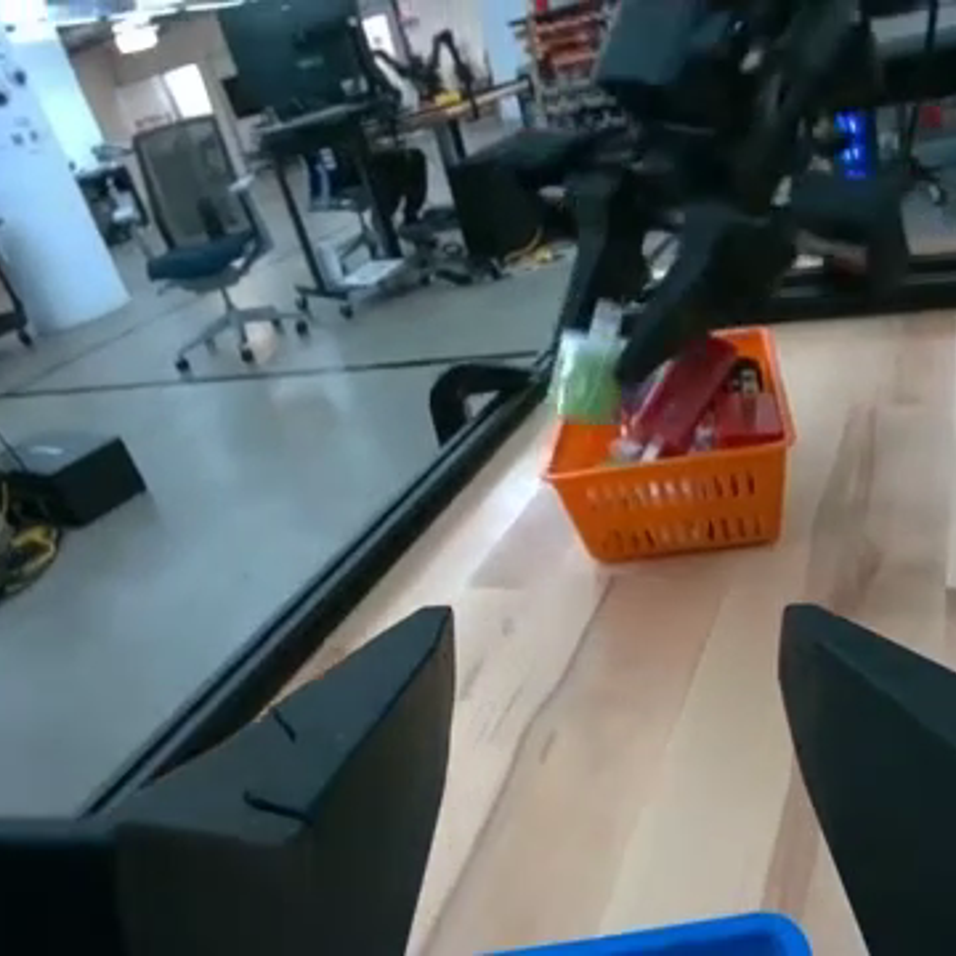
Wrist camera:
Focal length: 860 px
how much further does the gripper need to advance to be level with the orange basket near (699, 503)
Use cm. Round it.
27 cm
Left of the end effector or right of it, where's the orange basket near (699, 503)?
right
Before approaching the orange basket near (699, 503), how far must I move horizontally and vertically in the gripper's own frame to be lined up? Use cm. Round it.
6 cm right and 9 cm down
